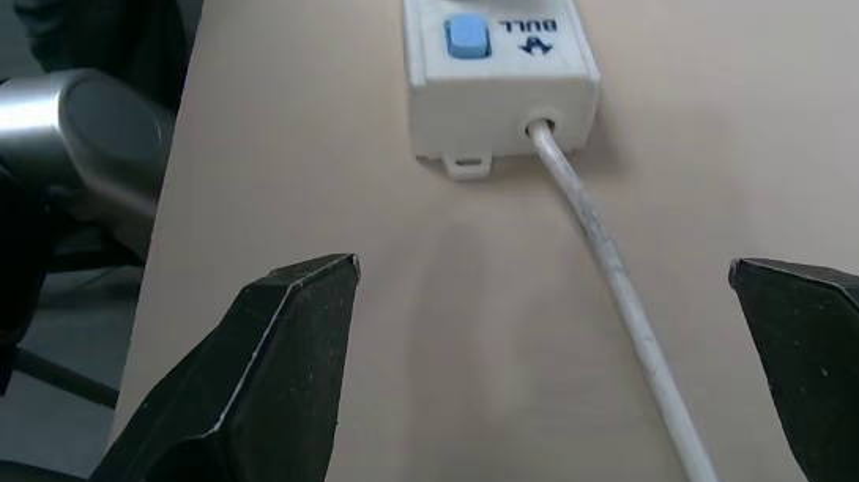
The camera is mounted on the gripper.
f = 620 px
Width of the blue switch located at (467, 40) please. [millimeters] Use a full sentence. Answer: Measured across, the blue switch located at (467, 40) comes to 12 millimeters.
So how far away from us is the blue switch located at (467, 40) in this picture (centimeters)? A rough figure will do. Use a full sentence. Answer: The estimated depth of the blue switch located at (467, 40) from the camera is 18 centimeters.
